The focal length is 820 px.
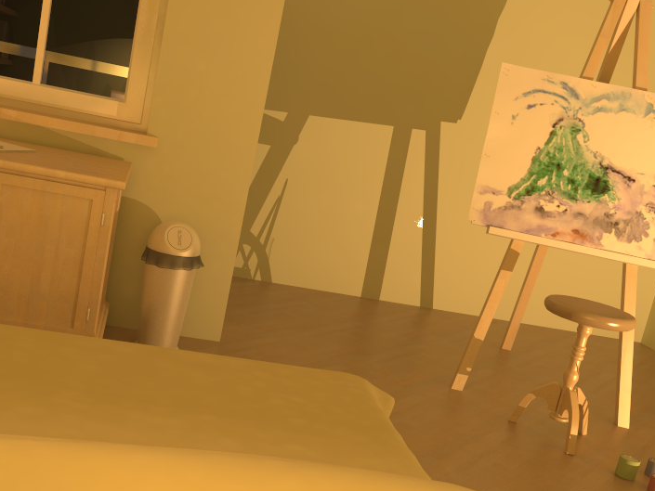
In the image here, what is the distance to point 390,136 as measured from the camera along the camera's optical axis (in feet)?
16.6

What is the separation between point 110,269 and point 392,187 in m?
2.16

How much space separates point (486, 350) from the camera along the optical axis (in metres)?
4.53

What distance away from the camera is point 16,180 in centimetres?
269

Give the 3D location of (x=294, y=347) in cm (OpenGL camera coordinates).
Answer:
(-15, -48, -381)

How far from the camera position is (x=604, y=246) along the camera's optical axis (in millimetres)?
3642

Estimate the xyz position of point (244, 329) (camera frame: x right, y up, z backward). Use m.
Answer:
(-0.40, -0.41, -3.92)

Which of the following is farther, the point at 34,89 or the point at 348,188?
the point at 348,188

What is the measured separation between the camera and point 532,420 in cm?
349

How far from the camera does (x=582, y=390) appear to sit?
13.6 feet

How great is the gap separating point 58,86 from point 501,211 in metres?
1.97

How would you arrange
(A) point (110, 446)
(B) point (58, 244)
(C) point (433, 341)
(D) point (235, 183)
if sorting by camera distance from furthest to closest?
1. (C) point (433, 341)
2. (D) point (235, 183)
3. (B) point (58, 244)
4. (A) point (110, 446)

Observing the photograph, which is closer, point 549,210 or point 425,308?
point 549,210

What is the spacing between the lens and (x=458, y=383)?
369 centimetres

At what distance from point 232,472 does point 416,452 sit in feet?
5.43

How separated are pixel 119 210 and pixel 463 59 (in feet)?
8.26

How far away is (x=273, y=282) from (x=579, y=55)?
2.33m

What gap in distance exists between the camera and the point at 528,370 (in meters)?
4.29

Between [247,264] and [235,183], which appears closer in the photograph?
[235,183]

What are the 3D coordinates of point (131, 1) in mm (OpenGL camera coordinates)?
(-816, 1015, -3446)

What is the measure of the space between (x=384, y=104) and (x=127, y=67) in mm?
1928

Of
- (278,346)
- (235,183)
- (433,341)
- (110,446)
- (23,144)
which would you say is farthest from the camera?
(433,341)

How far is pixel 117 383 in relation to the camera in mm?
1748
